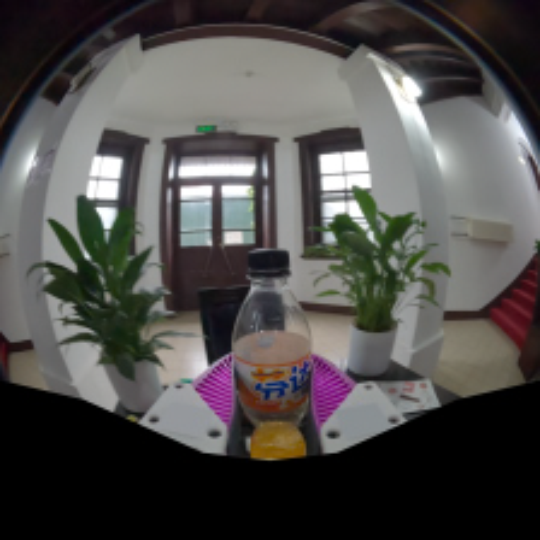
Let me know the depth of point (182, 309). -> about 3.43 meters
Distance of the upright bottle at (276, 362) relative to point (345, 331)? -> about 2.62 meters
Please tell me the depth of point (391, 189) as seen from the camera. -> about 1.22 meters
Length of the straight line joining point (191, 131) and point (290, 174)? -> about 1.90 meters
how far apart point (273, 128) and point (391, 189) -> about 2.80 meters
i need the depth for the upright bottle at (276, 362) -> about 0.10 meters
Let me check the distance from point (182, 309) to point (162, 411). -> about 3.75 meters
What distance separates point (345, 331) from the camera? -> about 2.44 meters
